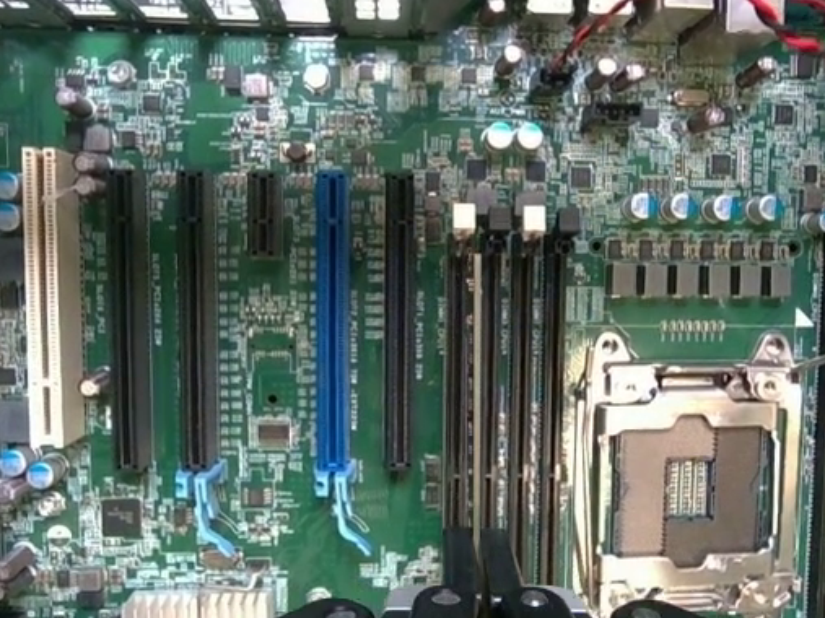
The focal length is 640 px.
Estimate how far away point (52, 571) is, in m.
0.20
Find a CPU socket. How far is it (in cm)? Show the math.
Pixel: (698, 444)
Endpoints: (595, 481), (797, 483)
Apparent span = √((797 − 595)² + (483 − 481)²) = 202 px
True span ≈ 7.1 cm
Distance = focal length × true span ÷ apparent span = 640 × 7.1 ÷ 202 = 22.5 cm
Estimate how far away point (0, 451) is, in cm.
19.6
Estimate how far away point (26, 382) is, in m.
0.20
